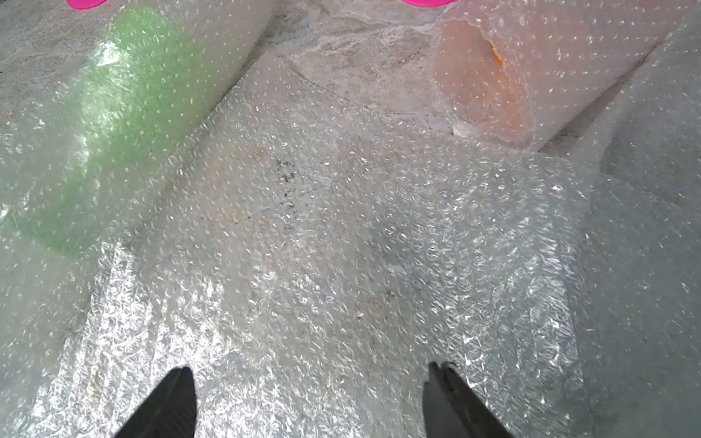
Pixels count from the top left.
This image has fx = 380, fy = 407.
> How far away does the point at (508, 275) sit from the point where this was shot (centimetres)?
About 25.1cm from the camera.
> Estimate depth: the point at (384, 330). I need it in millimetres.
244mm from the camera.
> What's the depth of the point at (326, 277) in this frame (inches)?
I'd say 10.1in.
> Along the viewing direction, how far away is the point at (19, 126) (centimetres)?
20.5cm from the camera.
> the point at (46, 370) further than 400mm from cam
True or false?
false
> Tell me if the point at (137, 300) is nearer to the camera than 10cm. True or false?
false
